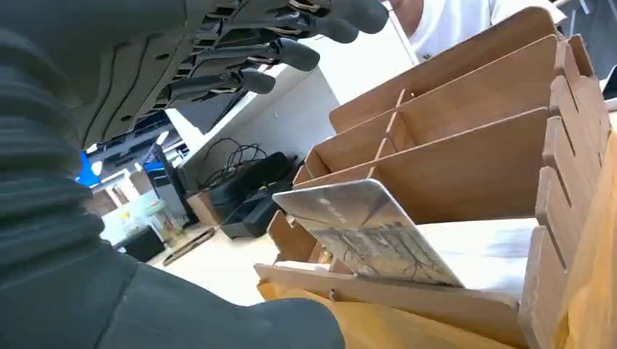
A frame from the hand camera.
What is the distance between the camera and point (x=481, y=133), in cm? Just the number. 15.8
Give the depth of the card at (x=364, y=233) relative to the camera. (Unit: cm) Just the number. 11.7
Say the depth of point (x=342, y=273). (Unit: cm) Just the number. 17.3
Point (x=545, y=152) and point (x=407, y=131): which is further from the camera? point (x=407, y=131)
Which of point (x=328, y=230) and point (x=536, y=275) is at the greater distance from the camera? point (x=328, y=230)
How far is point (x=500, y=283) from where the picture was taken, in cm? Just the number. 11.6
